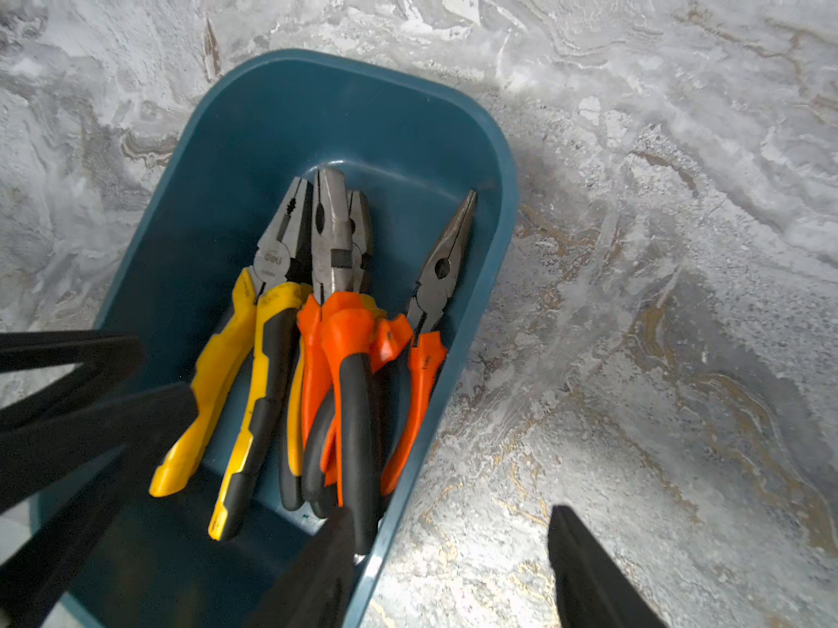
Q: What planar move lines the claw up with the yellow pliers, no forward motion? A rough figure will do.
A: 95 millimetres to the left; 16 millimetres up
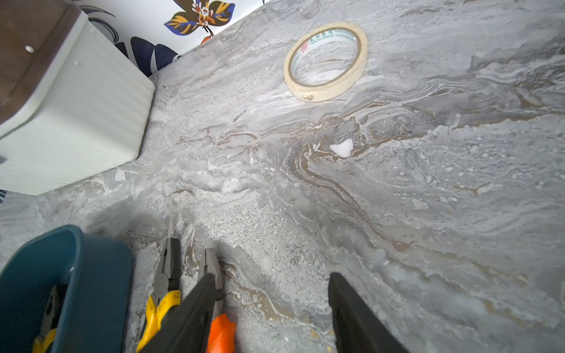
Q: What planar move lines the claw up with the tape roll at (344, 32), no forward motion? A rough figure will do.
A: 84 millimetres to the right; 123 millimetres up
